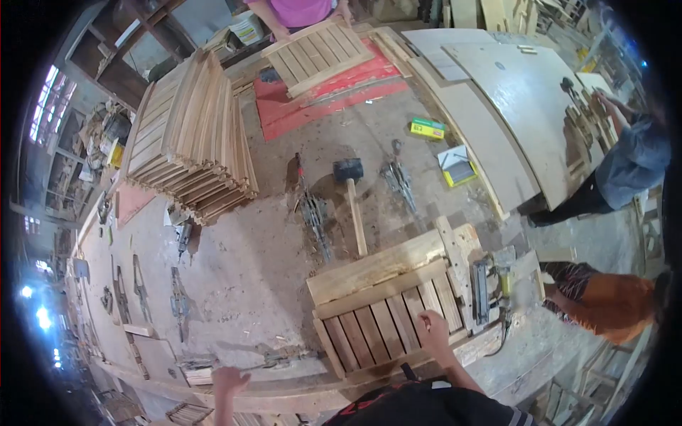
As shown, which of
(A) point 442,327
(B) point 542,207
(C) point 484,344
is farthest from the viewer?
(B) point 542,207

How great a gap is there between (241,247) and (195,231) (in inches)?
9.40

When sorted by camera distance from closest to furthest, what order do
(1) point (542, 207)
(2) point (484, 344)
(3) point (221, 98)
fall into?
(2) point (484, 344) → (3) point (221, 98) → (1) point (542, 207)

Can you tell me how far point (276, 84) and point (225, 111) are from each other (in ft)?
1.012

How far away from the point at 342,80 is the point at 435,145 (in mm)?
479

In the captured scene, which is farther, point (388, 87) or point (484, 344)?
point (388, 87)

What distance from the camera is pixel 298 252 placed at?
703 mm

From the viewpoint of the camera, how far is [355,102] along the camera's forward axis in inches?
30.79

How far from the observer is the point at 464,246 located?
604 millimetres

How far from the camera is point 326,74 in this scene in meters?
0.796

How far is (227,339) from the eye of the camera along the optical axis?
0.661 metres

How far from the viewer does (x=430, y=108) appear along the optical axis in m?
0.736

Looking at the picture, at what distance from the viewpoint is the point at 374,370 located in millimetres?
567

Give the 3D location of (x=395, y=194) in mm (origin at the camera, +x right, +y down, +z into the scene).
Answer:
(160, -66, 699)

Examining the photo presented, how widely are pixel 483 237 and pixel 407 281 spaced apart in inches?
12.24

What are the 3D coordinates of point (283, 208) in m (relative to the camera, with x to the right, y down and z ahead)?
(-0.218, -0.021, 0.734)

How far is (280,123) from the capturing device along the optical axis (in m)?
0.798

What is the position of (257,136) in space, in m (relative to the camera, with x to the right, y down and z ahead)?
(-0.365, -0.321, 0.803)

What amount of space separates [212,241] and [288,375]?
0.589 meters

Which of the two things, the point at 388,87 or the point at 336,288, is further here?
the point at 388,87

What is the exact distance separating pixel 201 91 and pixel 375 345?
0.932 m

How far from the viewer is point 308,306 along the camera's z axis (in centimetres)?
66.3

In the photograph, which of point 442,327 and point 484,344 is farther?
point 484,344
